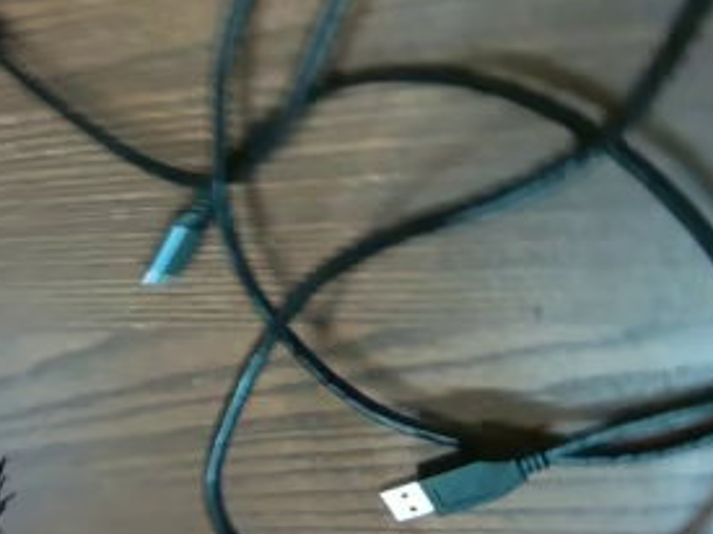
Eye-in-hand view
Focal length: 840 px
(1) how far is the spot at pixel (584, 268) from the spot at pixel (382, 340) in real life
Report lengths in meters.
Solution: about 0.067 m
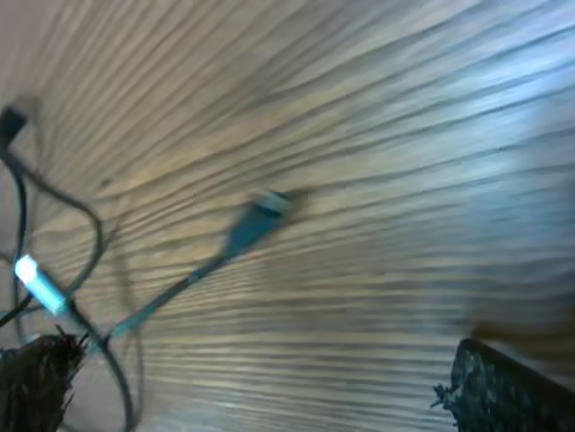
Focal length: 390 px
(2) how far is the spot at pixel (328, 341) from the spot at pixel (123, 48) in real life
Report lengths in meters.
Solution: about 0.162 m
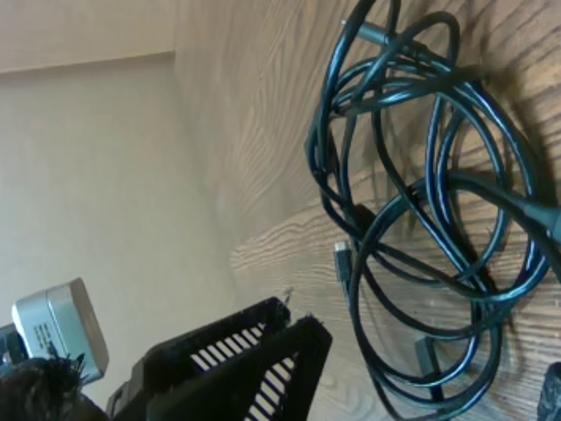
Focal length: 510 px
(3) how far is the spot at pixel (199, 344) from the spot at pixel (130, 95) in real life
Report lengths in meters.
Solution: about 0.804 m
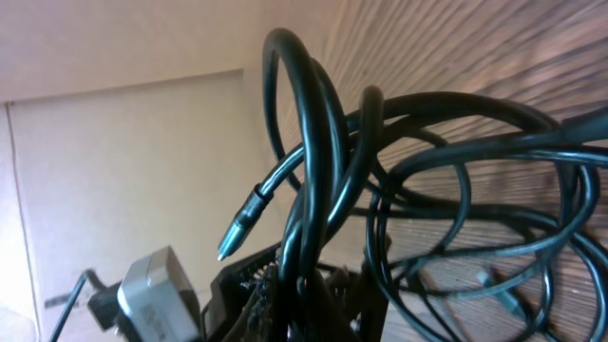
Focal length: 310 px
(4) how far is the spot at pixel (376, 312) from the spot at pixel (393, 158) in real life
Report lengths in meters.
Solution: about 0.145 m
